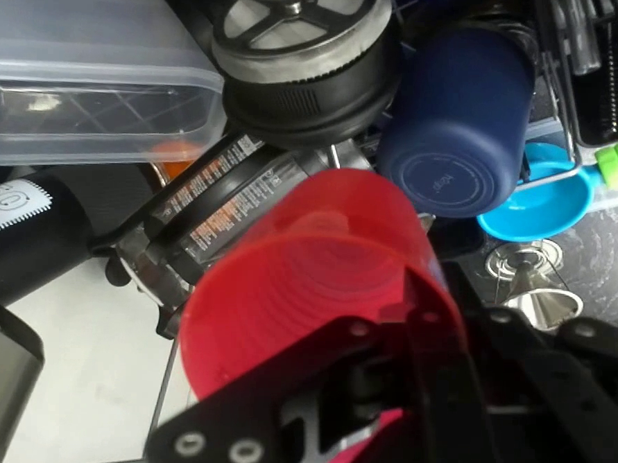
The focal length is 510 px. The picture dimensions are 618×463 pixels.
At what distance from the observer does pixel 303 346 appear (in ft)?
0.373

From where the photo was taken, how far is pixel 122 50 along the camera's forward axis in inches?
11.99

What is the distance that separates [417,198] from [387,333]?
23.5 centimetres

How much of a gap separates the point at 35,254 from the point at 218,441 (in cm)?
33.1

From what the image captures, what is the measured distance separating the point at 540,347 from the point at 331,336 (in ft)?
0.149

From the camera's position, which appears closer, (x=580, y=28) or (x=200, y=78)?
(x=580, y=28)

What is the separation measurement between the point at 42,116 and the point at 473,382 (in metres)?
0.415

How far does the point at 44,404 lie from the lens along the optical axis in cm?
59.9

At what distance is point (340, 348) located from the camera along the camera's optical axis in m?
0.112

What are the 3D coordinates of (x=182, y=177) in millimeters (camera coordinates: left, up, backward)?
(93, 40, -383)

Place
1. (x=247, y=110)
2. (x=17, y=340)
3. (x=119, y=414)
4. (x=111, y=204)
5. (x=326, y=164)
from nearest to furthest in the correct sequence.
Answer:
(x=17, y=340) → (x=247, y=110) → (x=326, y=164) → (x=111, y=204) → (x=119, y=414)

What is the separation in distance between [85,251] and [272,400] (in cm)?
35.6

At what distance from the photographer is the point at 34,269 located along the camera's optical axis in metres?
0.370

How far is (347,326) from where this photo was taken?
4.72 inches

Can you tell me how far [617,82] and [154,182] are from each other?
1.175 feet

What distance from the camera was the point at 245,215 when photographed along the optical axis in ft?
1.183

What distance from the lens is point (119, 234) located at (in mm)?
398

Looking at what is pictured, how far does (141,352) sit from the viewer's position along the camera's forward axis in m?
0.686

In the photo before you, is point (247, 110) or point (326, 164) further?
point (326, 164)

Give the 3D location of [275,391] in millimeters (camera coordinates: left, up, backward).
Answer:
(6, -31, -98)

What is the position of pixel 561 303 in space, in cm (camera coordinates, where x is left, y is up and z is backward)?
(-34.4, -9.8, -67.0)

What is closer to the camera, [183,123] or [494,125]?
[494,125]

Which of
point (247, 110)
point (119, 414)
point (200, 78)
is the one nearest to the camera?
point (247, 110)
